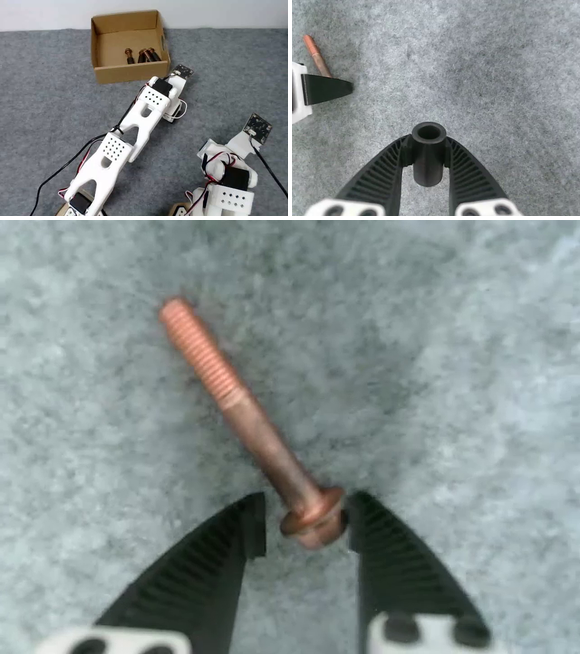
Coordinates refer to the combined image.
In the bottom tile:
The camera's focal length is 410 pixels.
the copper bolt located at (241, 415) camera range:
10.8 centimetres
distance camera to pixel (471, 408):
11.7 centimetres
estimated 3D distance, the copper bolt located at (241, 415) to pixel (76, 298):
5.3 centimetres
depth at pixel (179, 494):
12.4 centimetres
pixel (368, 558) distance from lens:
9.9 centimetres
